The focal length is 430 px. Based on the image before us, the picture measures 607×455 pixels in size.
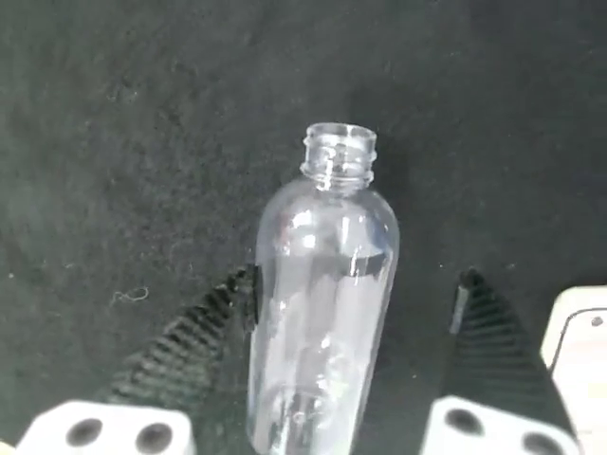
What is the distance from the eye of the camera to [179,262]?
6.03 inches

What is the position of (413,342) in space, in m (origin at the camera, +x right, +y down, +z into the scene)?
(0.045, 0.047, 0.168)

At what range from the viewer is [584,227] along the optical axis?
0.15 meters

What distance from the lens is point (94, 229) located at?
148 millimetres

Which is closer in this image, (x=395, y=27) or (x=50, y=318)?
(x=395, y=27)

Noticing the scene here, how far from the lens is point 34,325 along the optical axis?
0.539 ft

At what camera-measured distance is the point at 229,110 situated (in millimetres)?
132

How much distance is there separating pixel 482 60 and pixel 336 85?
43 mm

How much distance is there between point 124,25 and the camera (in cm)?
12.2

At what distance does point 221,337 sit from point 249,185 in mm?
56

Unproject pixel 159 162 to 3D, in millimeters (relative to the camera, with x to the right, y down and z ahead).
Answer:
(-45, -19, 138)

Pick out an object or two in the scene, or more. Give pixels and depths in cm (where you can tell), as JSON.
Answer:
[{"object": "black table", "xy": [115, 114], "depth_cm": 13.2}, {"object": "clear bottle", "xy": [323, 313]}]

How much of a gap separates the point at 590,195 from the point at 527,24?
0.06 metres

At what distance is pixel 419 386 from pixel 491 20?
136 millimetres

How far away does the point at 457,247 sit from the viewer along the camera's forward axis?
0.15m

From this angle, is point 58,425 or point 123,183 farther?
point 123,183

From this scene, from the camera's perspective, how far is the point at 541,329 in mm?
165
